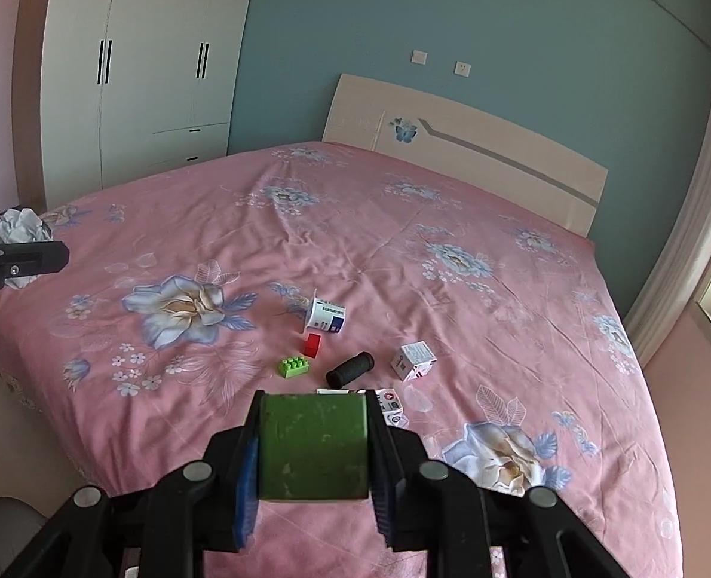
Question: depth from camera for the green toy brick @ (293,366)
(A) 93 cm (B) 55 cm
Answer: (B) 55 cm

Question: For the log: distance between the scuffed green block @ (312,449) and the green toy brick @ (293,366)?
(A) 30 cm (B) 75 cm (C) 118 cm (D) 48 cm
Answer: (D) 48 cm

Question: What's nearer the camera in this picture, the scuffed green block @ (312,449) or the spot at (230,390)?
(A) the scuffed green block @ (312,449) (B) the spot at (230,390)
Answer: (A) the scuffed green block @ (312,449)

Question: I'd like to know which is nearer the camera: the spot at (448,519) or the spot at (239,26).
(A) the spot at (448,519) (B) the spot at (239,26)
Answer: (A) the spot at (448,519)

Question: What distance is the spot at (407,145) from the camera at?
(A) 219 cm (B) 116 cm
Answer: (A) 219 cm

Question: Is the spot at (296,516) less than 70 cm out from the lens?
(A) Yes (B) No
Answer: (A) Yes

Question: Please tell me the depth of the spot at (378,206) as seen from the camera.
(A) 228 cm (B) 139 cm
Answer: (B) 139 cm

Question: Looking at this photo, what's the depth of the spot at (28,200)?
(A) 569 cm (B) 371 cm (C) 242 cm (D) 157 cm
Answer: (D) 157 cm

